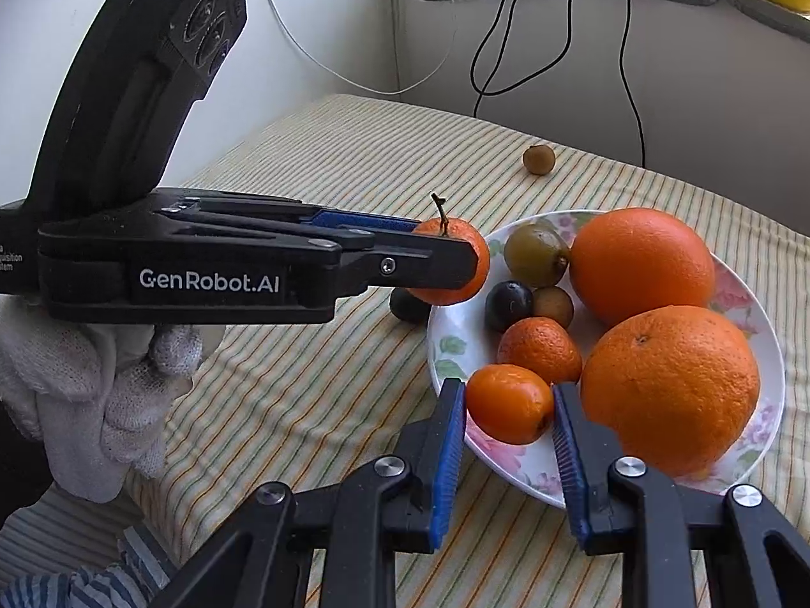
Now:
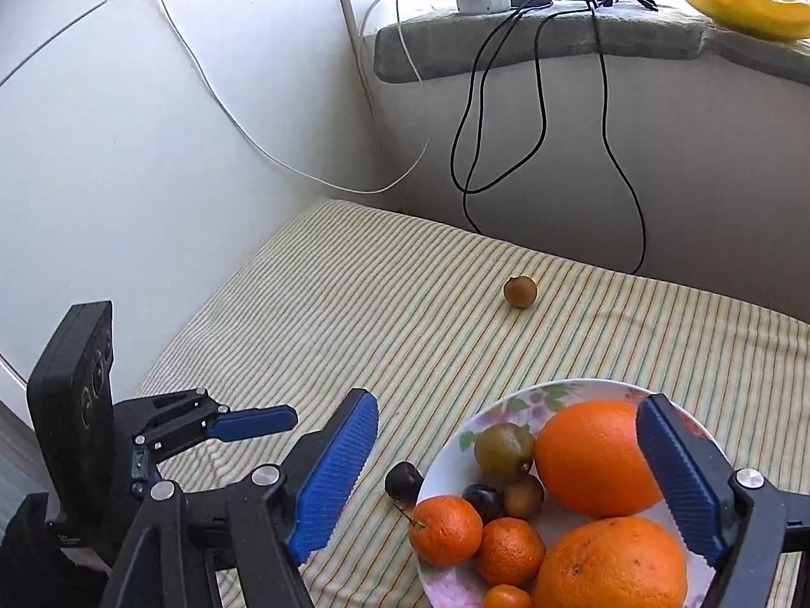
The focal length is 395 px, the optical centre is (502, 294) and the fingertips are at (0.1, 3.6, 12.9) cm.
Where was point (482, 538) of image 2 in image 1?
[512, 333]
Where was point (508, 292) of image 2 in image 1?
[528, 158]
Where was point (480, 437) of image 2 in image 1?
[511, 237]
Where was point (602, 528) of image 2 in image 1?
[659, 310]
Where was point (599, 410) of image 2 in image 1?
[645, 213]
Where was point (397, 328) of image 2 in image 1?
[412, 179]
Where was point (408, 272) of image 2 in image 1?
[424, 142]
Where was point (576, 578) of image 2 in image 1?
[645, 345]
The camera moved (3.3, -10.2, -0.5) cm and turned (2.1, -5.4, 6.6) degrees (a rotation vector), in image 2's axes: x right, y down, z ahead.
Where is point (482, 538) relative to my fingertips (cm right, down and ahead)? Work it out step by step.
Match in image 1: (512, 333)
Lens distortion: too large to triangulate
Depth ≈ 16.7 cm
Right of the camera ≈ -1.0 cm
Down from the camera ≈ 12.0 cm
From the fingertips = (right, down, depth) − fingertips = (-1.0, 12.0, 16.7) − (0.1, 3.6, 12.9) = (-1.1, 8.4, 3.8) cm
Between the fingers? no
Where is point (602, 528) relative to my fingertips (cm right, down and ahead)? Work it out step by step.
Match in image 1: (659, 310)
Lens distortion: too large to triangulate
Depth ≈ 15.0 cm
Right of the camera ≈ 4.5 cm
Down from the camera ≈ 10.5 cm
From the fingertips = (right, down, depth) − fingertips = (4.5, 10.5, 15.0) − (0.1, 3.6, 12.9) = (4.4, 6.9, 2.1) cm
Between the fingers? no
